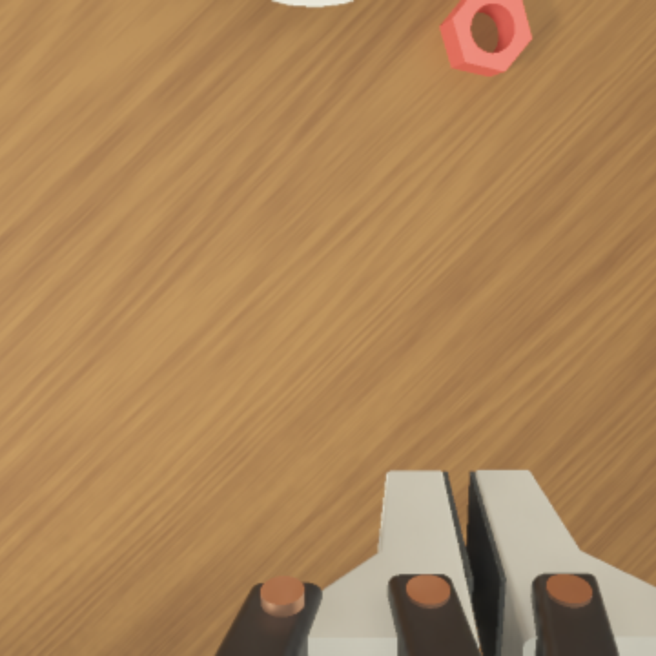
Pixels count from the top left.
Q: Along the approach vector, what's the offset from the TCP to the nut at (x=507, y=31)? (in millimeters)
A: roughly 336 mm
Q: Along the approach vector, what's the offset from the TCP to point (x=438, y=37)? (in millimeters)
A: roughly 339 mm
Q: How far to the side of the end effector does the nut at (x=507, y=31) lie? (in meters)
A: 0.068 m to the right
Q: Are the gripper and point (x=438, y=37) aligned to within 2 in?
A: nope
